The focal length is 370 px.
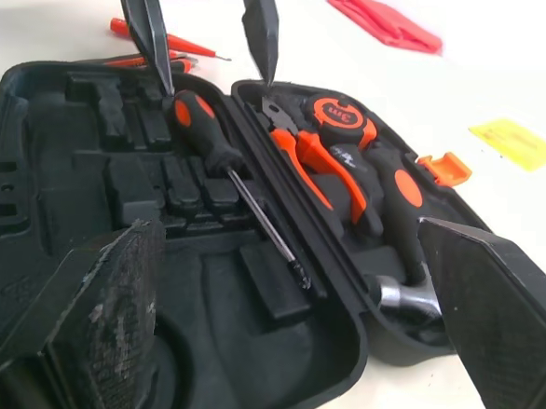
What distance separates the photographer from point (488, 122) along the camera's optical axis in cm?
54.7

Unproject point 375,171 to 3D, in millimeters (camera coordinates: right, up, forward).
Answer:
(77, 26, 282)

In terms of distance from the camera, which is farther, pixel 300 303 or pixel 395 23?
pixel 395 23

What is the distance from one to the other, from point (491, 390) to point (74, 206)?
18.8 cm

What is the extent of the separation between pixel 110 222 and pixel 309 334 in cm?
11.3

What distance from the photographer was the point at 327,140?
305 millimetres

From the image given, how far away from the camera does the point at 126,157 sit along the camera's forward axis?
20.3 centimetres

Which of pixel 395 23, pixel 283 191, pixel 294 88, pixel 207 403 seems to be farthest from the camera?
pixel 395 23

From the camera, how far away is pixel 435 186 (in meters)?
0.284

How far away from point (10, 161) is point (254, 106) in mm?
190

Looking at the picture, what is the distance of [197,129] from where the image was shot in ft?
0.801

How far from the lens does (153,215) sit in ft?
0.616

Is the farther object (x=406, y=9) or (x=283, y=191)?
(x=406, y=9)

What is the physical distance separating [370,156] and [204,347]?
0.207 metres

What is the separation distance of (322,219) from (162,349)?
0.112 m

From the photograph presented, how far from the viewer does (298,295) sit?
0.180 m

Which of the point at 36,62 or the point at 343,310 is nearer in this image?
the point at 343,310

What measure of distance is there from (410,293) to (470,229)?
12.1 cm

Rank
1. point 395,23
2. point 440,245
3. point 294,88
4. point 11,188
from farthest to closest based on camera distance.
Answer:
1. point 395,23
2. point 294,88
3. point 11,188
4. point 440,245

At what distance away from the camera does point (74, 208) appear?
0.608 feet

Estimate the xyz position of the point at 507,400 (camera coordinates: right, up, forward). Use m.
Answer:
(0.042, -0.035, 0.067)

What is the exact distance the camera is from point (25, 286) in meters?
0.140

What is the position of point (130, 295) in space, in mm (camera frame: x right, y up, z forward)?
(-28, -18, 73)
